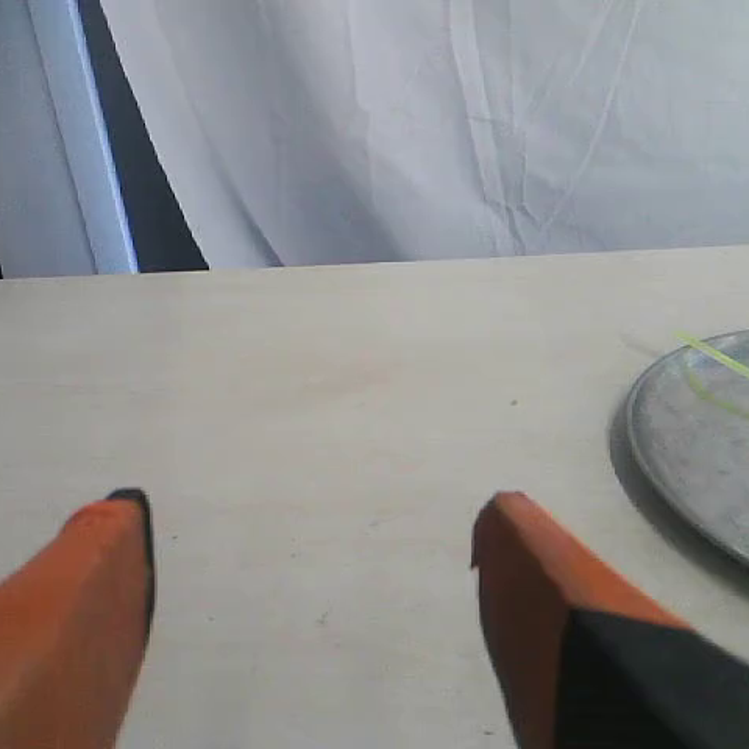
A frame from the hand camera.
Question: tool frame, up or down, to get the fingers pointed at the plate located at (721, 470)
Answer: Down

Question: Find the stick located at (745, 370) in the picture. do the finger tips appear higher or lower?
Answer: Lower

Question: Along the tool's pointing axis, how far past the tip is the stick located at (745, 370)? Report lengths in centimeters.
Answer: 32.5 cm

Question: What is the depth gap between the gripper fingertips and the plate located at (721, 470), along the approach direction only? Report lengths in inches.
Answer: 9.7 in

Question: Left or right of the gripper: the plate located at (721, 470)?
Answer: Right

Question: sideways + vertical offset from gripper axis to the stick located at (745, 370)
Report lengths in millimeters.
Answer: Right: 256 mm; down: 108 mm

